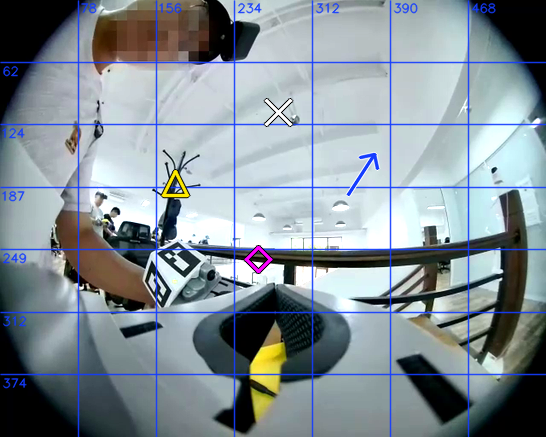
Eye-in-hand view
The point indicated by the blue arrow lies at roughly 316 cm from the camera.
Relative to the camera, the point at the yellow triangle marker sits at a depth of 89 cm.
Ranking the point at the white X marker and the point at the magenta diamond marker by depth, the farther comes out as the point at the white X marker.
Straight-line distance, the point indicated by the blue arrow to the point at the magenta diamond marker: 457 cm.
